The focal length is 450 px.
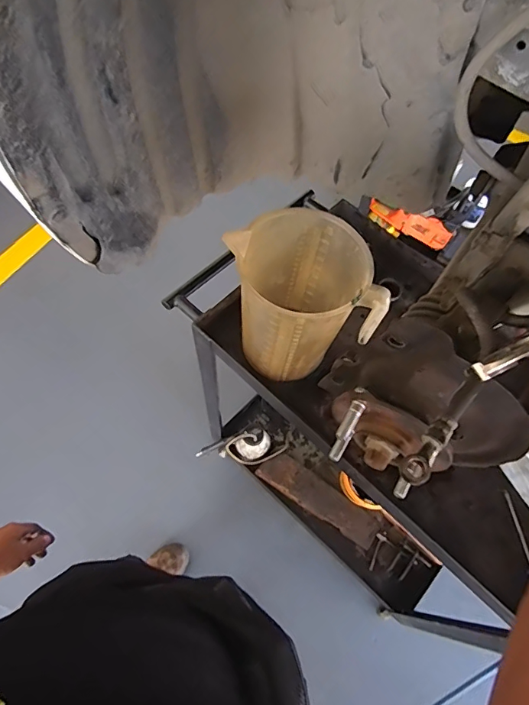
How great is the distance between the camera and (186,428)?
174.6cm

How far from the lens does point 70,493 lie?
1.655m

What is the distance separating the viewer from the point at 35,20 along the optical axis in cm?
29.0

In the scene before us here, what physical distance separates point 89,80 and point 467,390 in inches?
14.93

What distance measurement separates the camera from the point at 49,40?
307 mm

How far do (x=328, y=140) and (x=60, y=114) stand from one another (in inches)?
12.10

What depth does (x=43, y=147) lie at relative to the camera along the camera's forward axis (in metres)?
0.316

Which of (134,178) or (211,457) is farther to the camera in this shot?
(211,457)

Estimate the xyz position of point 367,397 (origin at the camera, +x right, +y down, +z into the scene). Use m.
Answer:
(0.092, 0.040, 0.398)

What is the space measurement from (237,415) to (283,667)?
1.083 metres

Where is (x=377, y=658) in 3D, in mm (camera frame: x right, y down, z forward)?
(334, 902, 1319)

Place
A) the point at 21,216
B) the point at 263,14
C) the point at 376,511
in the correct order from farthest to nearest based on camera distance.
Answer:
the point at 21,216
the point at 376,511
the point at 263,14

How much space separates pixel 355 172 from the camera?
1.819 ft

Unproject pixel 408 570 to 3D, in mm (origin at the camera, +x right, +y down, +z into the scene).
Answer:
(446, 675, 1376)

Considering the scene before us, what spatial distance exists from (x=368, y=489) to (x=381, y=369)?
0.389 metres

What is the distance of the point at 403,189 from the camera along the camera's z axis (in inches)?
21.31

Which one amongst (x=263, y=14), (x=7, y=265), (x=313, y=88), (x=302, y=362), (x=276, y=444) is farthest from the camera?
(x=7, y=265)

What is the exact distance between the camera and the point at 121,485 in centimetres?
166.9

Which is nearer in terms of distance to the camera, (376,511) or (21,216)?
(376,511)

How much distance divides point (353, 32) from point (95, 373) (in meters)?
1.632

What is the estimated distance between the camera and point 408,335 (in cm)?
38.1

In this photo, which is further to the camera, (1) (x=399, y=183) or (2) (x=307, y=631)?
(2) (x=307, y=631)

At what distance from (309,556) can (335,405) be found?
1.237 meters
